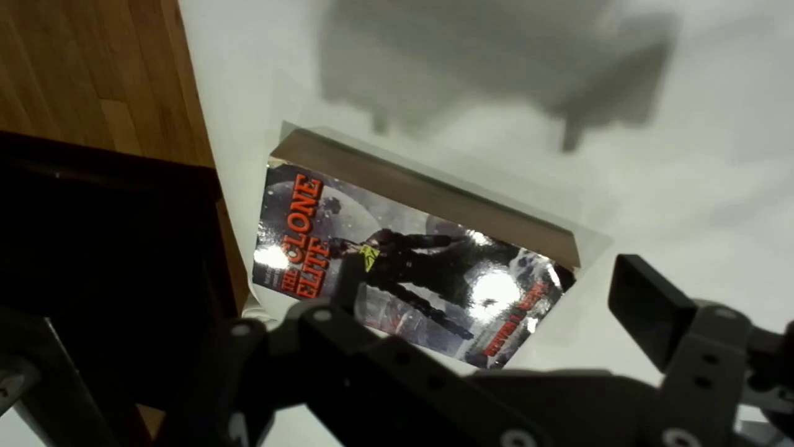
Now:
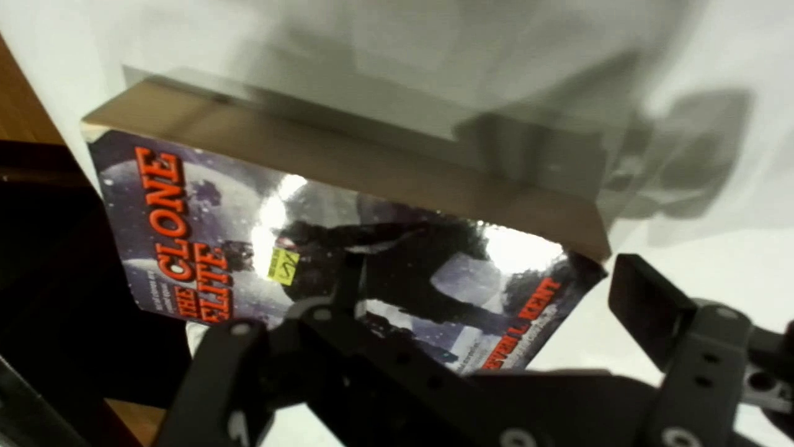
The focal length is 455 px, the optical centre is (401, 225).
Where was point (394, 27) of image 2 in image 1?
[462, 118]
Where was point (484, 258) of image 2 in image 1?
[500, 264]
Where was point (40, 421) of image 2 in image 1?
[69, 397]
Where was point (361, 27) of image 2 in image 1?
[442, 116]
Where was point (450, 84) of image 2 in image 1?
[491, 154]
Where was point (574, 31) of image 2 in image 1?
[568, 133]
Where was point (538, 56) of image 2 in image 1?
[546, 144]
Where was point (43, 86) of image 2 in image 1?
[223, 126]
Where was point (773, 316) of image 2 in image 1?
hidden
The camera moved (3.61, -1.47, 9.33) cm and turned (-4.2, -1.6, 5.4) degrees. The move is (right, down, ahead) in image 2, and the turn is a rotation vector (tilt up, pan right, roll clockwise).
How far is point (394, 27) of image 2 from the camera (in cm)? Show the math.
In image 1: (462, 118)
Lens distortion: small
Corrected for the turn = (462, 118) rotated by (4.2, 1.6, -5.4) degrees = (464, 76)
Disparity in x = 464 - 394 = 70 px
Pixels from centre = 464 - 401 = 63 px
Depth = (focal length * move right - pixels from centre * move ahead) / disparity = (455 * 3.61 - 63 * 9.33) / 70 = (1642.55 - 587.79) / 70 = 1054.76 / 70 = 15.1 cm
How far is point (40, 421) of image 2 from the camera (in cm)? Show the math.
In image 1: (69, 397)
Lens distortion: small
Corrected for the turn = (69, 397) rotated by (4.2, 1.6, -5.4) degrees = (112, 385)
Disparity in x = 112 - 40 = 72 px
Pixels from centre = 112 - 401 = -289 px
Depth = (focal length * move right - pixels from centre * move ahead) / disparity = (455 * 3.61 - (-289) * 9.33) / 72 = (1642.55 - (-2696.37)) / 72 = 4338.92 / 72 = 60.3 cm
